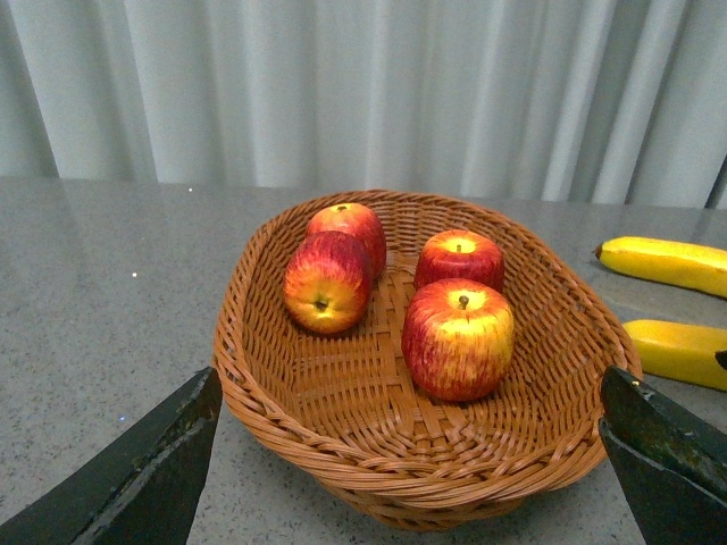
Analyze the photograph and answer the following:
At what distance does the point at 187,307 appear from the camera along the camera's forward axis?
385mm

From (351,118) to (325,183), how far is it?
0.370ft

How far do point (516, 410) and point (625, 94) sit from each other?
0.53 metres

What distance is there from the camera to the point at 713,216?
0.62 m

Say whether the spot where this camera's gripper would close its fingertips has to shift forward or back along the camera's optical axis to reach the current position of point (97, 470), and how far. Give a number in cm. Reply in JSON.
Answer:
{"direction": "back", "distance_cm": 3.4}

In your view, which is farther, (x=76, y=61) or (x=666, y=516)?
(x=76, y=61)

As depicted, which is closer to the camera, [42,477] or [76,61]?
[42,477]

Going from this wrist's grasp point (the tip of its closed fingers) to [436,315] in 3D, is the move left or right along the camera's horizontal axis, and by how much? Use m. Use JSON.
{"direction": "right", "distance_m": 0.034}

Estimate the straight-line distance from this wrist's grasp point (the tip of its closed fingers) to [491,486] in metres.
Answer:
0.10

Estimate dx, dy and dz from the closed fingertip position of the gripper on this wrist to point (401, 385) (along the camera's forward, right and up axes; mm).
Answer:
(192, 16, -47)

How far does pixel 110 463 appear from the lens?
6.9 cm

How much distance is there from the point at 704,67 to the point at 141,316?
0.72 m

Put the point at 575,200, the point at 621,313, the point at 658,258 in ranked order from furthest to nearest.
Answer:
the point at 575,200 → the point at 658,258 → the point at 621,313

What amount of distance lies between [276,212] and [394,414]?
371 mm

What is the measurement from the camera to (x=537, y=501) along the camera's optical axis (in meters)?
0.24

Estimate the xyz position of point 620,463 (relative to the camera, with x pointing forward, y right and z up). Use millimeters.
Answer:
(90, 52, -37)

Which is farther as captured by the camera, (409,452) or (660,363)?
(660,363)

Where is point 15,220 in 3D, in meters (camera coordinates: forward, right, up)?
(0.534, -0.414, 0.070)

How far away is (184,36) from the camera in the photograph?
1.941 ft

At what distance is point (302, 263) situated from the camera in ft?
1.02

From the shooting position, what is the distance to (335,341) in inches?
13.18

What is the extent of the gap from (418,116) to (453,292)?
1.408 ft

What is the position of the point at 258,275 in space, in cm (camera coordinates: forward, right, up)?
(32.3, -7.5, 0.3)

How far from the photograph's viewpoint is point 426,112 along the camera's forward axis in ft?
2.09

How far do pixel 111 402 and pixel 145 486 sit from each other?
25.8 centimetres

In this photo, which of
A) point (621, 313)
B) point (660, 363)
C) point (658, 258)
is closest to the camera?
point (660, 363)

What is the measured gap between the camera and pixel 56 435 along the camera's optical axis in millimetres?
265
